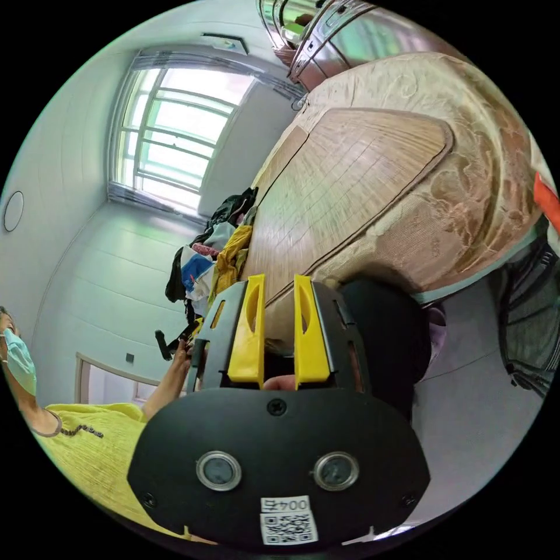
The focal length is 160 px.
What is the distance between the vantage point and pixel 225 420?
4.0 cm

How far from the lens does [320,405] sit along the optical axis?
0.045 metres

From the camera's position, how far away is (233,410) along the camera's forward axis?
1.71 inches
